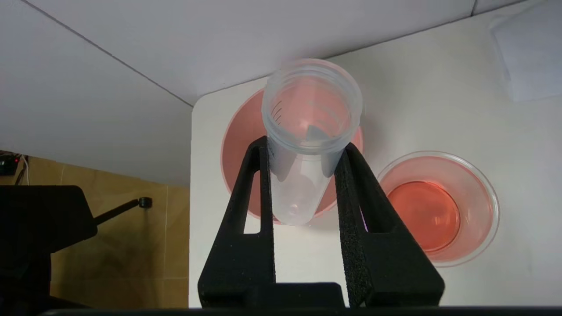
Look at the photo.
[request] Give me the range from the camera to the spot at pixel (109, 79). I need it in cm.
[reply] 37.9
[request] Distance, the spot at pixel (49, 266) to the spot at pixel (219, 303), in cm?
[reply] 127.5
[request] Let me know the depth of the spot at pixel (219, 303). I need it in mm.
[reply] 67
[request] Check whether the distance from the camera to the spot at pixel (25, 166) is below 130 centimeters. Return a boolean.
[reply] false
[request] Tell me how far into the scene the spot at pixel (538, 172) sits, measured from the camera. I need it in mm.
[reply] 262
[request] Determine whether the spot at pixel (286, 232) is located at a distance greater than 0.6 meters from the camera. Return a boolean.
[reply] false
